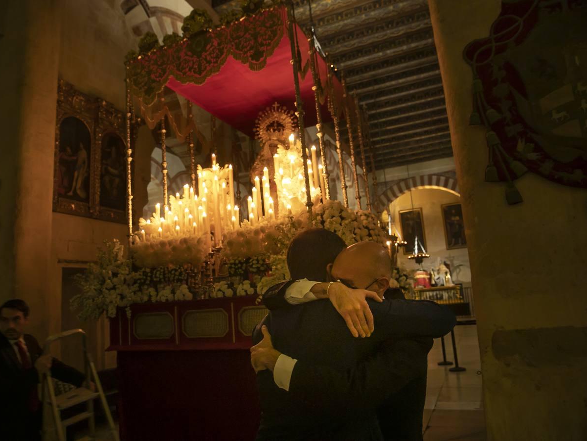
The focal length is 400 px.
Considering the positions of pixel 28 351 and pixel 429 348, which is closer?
pixel 429 348

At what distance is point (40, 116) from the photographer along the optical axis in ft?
17.0

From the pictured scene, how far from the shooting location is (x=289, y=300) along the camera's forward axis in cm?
118

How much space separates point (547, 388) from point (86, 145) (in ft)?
22.5

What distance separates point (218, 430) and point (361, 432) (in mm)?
2427

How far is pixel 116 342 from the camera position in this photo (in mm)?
3898

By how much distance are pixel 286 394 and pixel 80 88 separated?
23.1 feet

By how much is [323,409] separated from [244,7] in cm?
427

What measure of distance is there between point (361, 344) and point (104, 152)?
6.99 meters

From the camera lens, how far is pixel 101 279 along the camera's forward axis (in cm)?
393

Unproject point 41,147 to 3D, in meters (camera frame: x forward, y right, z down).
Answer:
(5.14, -3.27, -0.94)

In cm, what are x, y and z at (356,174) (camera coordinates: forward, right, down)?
(561, 88, -64)

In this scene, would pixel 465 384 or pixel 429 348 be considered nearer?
pixel 429 348

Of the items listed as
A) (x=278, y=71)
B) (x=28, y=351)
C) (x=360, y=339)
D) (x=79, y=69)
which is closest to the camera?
(x=360, y=339)

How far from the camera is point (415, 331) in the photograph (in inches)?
43.0

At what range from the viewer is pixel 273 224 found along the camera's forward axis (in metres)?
3.61

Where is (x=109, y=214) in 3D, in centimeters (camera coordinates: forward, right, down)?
(691, -321, -11)

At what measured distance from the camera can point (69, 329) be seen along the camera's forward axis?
6.76 metres

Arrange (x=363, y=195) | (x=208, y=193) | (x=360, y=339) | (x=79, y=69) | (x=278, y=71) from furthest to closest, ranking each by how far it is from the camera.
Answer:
(x=363, y=195), (x=79, y=69), (x=278, y=71), (x=208, y=193), (x=360, y=339)

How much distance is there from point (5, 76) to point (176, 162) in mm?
7318

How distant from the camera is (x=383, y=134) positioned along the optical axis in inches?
479

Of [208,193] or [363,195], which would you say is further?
[363,195]

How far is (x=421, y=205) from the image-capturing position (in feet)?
57.6
